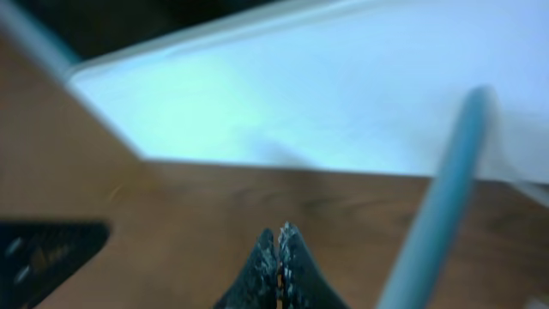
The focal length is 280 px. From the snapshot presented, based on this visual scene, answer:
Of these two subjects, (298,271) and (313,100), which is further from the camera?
(313,100)

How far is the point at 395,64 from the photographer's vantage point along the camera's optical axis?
40.6cm

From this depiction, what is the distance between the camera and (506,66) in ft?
1.161

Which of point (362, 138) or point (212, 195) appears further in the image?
point (212, 195)

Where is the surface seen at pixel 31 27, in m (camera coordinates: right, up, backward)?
(-0.642, 0.335, -0.737)

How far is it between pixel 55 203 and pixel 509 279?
1098 mm

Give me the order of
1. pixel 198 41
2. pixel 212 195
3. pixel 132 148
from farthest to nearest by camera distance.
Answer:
pixel 132 148, pixel 212 195, pixel 198 41

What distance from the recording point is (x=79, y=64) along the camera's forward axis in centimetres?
78.4

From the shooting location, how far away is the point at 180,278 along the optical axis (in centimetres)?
62.4

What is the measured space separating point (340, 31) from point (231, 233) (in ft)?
1.590

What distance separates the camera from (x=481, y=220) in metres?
0.469

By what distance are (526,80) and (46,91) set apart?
108.2cm

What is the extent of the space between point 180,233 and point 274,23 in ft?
1.814

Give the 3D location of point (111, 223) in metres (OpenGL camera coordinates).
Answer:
(-0.499, -0.218, -0.857)

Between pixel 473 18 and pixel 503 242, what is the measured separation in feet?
1.128

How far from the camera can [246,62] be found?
0.506 metres

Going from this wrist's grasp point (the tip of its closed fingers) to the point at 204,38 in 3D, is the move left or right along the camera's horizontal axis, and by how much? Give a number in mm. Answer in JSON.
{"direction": "left", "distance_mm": 122}

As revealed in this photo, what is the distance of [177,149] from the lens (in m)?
0.869

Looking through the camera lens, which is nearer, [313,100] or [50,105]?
[313,100]

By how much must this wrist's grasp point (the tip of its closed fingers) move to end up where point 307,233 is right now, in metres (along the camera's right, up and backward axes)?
(0.074, -0.133, -0.484)

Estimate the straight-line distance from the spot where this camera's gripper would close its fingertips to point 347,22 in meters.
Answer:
0.379

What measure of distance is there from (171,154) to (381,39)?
0.725 meters

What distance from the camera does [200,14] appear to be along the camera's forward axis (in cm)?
53.0

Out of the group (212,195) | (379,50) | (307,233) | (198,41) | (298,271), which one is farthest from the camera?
(212,195)

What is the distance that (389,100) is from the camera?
0.456m

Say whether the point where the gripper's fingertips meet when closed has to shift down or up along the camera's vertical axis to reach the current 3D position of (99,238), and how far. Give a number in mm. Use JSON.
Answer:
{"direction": "down", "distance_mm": 39}

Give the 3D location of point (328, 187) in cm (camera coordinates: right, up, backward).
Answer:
(12.8, -7.8, -63.6)
